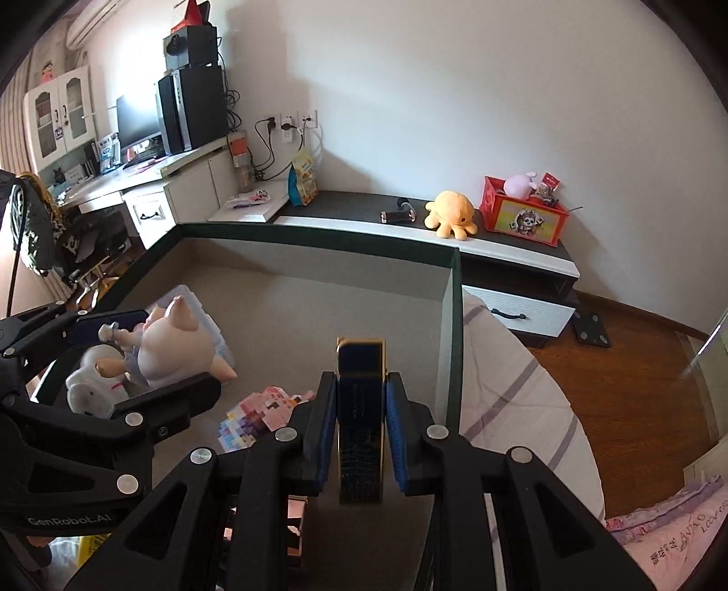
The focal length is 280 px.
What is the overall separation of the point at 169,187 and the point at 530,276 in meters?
1.369

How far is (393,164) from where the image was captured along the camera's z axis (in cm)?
106.9

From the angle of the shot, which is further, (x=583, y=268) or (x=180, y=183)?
(x=583, y=268)

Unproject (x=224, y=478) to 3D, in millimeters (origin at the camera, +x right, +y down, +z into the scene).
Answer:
(-37, 46, 61)

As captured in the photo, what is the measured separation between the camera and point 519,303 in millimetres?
926

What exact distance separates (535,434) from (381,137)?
1.164 metres

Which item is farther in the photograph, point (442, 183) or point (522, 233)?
point (442, 183)

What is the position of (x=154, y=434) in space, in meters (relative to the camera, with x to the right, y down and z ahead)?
(-0.073, 0.044, 0.074)

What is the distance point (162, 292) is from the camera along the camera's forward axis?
23.5 centimetres

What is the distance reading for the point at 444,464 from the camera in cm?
6.3

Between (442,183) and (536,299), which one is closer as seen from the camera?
(536,299)

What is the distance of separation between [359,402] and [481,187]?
1.213 meters

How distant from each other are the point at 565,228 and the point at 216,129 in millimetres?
1661

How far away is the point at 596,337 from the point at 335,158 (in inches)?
61.82

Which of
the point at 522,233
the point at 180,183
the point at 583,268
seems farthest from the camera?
the point at 583,268

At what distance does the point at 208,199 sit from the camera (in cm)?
96.7

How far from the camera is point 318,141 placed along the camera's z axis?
105.0cm

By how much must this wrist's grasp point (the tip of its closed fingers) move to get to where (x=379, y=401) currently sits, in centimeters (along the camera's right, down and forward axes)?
(0.7, -0.1, -2.3)

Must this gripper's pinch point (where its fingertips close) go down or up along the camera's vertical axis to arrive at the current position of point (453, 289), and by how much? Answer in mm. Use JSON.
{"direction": "up", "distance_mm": 52}

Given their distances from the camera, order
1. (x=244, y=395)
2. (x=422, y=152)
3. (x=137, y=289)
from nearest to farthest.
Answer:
(x=244, y=395)
(x=137, y=289)
(x=422, y=152)

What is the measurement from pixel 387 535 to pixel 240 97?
1.483 m

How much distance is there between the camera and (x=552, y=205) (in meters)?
0.876

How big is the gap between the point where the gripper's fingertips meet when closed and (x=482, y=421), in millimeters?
92

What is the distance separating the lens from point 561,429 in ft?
0.483

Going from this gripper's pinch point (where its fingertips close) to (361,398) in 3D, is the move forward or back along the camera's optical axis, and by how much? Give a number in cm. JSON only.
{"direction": "back", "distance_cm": 2.3}

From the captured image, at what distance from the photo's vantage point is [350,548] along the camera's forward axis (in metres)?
0.108

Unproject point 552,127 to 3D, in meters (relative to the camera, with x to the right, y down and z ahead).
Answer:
(0.793, -0.754, 0.752)
